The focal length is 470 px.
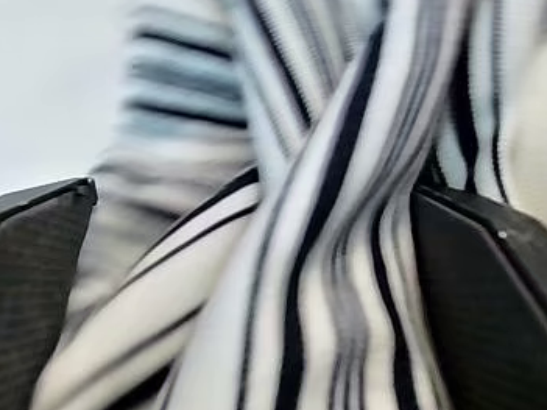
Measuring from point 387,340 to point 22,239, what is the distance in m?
0.06

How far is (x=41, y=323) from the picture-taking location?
0.07m

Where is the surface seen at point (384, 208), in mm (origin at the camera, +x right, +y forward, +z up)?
(20, 85, 0)

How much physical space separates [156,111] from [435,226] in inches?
2.61

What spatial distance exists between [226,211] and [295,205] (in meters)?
0.02

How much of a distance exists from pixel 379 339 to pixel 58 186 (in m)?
0.06

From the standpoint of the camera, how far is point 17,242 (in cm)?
7.0

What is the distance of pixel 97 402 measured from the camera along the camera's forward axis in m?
0.08

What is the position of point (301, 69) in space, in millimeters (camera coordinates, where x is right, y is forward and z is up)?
(6, 91, 27)

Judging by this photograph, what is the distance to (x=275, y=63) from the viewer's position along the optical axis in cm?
9.3

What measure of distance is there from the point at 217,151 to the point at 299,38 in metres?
0.03

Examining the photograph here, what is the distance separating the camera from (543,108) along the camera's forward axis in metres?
0.09

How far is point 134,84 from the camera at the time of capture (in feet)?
0.37

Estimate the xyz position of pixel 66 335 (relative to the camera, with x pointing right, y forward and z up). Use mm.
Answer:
(-35, 81, -22)

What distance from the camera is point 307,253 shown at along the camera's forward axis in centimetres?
7.7

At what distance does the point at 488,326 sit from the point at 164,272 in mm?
53

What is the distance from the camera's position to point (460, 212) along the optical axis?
0.08 meters

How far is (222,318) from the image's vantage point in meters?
0.07
